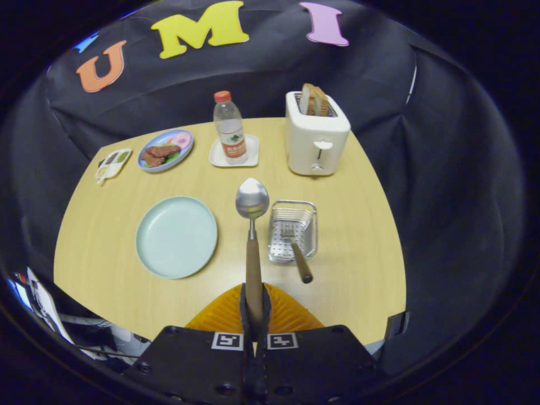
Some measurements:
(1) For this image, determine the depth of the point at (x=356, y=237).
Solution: Roughly 349 mm
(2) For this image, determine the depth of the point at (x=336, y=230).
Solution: Roughly 362 mm
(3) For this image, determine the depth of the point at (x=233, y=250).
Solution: Roughly 343 mm
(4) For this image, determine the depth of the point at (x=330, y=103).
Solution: Roughly 357 mm
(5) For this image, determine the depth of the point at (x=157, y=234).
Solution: Roughly 348 mm
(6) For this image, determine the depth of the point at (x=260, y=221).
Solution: Roughly 379 mm
